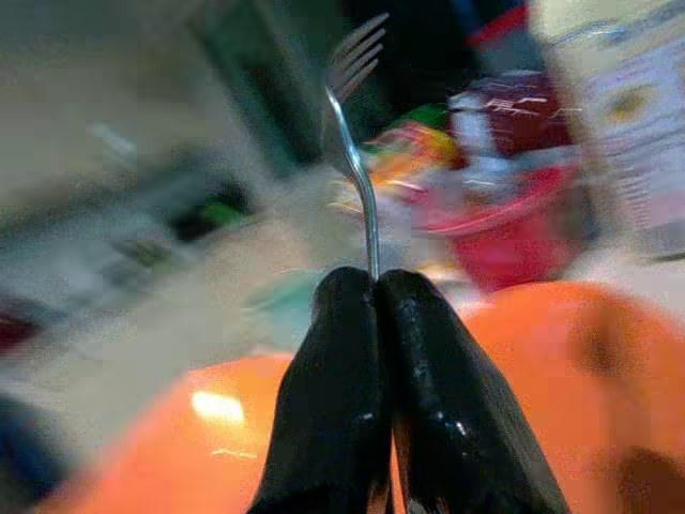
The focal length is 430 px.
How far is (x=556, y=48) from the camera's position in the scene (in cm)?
27.9

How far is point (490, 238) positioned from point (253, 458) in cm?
23.3

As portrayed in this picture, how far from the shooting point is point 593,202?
1.160 ft

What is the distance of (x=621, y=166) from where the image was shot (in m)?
0.276

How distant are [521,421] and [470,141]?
0.378 m

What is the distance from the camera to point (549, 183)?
33.7 centimetres

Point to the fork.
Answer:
(360, 170)

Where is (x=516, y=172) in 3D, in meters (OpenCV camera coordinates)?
(0.156, -0.070, 0.388)

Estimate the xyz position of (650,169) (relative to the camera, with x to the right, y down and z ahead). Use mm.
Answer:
(192, -51, 269)

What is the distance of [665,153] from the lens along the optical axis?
0.859ft

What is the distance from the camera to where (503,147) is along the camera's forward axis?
1.274 ft

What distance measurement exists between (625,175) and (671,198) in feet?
0.096

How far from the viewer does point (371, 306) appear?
0.258ft

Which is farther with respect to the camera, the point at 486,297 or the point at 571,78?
the point at 486,297

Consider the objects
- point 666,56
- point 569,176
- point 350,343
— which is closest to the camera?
point 350,343

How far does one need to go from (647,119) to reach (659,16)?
0.178 feet

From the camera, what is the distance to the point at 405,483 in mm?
64

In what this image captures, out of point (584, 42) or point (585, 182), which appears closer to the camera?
point (584, 42)
